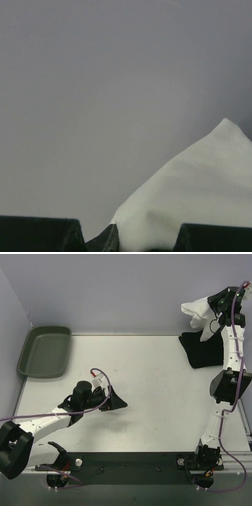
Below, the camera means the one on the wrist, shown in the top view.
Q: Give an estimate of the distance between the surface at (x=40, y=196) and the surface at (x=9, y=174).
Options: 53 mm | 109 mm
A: 53 mm
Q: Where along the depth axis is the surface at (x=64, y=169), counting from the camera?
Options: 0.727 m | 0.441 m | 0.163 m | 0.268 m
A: 0.268 m
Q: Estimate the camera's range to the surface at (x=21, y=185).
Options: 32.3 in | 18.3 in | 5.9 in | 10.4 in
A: 10.4 in
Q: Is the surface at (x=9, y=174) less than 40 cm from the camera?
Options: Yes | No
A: Yes
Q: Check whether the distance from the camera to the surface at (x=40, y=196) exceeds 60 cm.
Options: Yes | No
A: No
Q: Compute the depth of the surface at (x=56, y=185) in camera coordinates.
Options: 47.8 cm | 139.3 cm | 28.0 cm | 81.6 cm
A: 28.0 cm
